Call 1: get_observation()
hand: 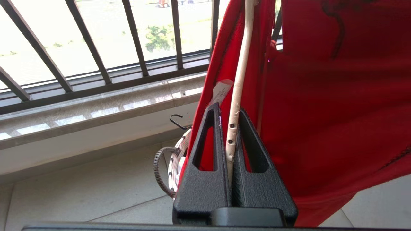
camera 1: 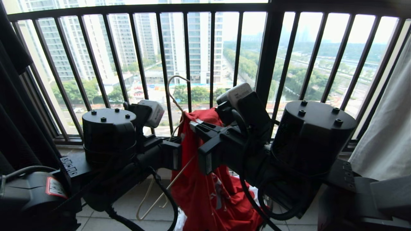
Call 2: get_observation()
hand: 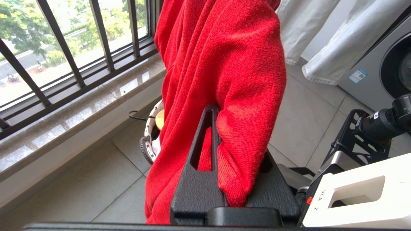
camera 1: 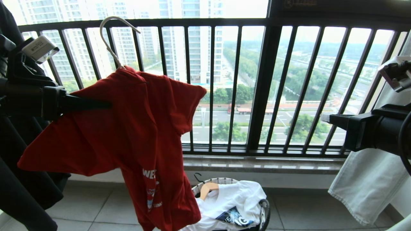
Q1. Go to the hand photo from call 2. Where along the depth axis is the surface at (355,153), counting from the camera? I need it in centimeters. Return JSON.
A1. {"result_cm": 64}

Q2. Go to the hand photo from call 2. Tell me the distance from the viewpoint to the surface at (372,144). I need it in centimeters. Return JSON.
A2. {"result_cm": 67}

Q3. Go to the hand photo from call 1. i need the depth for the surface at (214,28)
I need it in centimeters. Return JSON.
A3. {"result_cm": 73}

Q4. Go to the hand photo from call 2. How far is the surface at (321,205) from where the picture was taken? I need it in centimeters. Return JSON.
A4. {"result_cm": 51}

